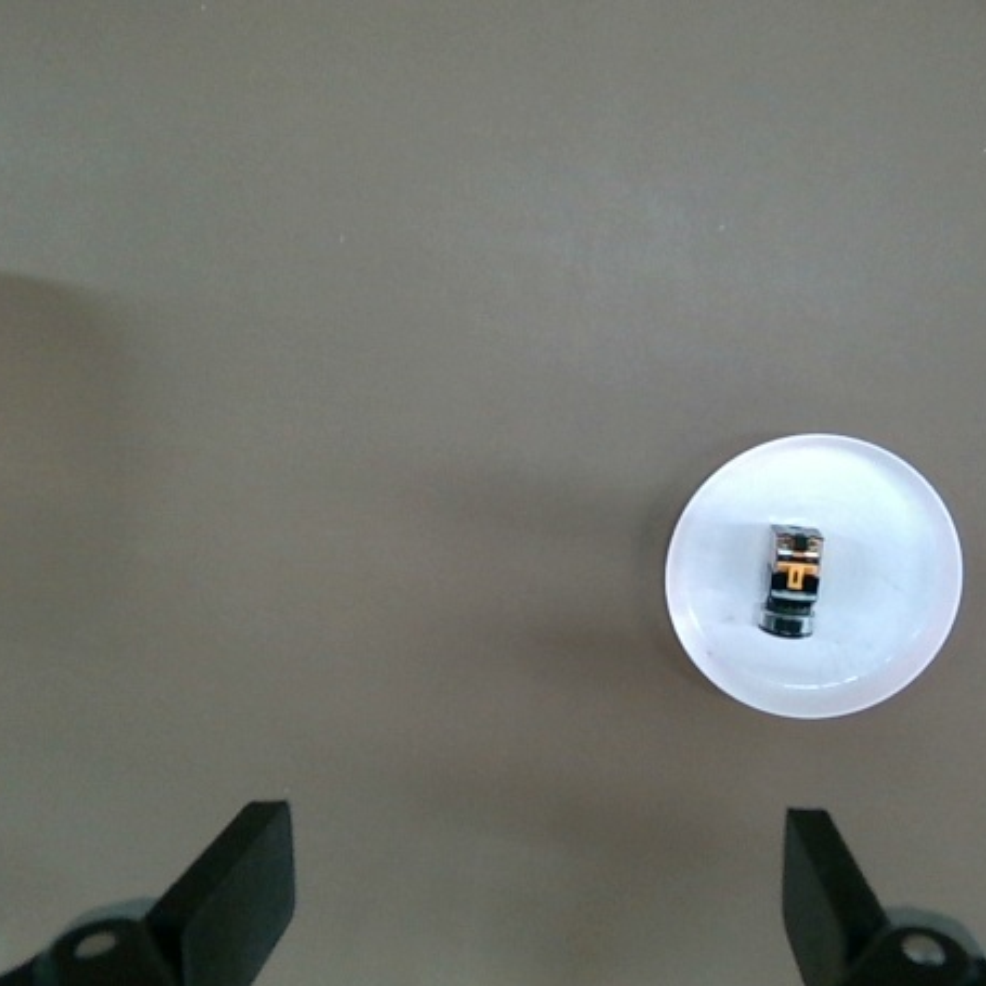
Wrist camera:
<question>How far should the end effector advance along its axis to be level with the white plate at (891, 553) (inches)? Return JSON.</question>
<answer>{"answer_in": 14.7}</answer>
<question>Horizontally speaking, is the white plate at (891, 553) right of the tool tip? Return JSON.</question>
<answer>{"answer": true}</answer>
